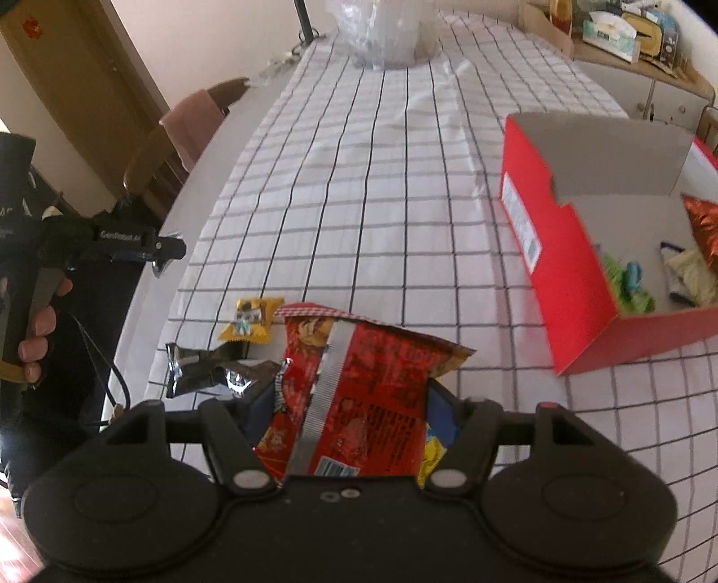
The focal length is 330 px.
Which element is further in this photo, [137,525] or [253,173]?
[253,173]

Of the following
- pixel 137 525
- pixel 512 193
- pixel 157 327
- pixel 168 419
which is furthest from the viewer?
pixel 157 327

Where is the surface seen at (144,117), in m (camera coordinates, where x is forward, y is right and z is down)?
(1.903, -1.610, -1.451)

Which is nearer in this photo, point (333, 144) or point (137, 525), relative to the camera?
point (137, 525)

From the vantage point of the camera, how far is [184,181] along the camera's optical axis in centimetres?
76.5

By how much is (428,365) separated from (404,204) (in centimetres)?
27.0

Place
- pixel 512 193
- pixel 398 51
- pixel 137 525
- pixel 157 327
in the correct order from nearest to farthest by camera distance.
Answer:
1. pixel 137 525
2. pixel 512 193
3. pixel 157 327
4. pixel 398 51

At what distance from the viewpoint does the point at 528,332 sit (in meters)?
0.257

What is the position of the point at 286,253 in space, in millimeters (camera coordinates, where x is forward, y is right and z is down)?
(357, -74, -57)

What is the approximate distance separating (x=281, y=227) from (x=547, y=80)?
23.41 inches

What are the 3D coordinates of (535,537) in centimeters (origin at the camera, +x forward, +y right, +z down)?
(3.8, 2.9, 3.7)

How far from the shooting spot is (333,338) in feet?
0.412

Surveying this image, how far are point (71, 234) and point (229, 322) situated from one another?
197mm

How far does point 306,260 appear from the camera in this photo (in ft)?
1.133

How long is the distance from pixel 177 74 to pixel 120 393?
114.4 cm

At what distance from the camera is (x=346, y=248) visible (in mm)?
342

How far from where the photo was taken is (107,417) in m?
0.301

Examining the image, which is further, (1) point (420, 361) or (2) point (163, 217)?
(2) point (163, 217)

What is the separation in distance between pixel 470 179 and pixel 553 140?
0.114 m

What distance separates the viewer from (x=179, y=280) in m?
0.378

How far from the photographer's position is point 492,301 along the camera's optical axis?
27.9 centimetres

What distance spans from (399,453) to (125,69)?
2.845 metres

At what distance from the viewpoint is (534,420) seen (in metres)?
0.076
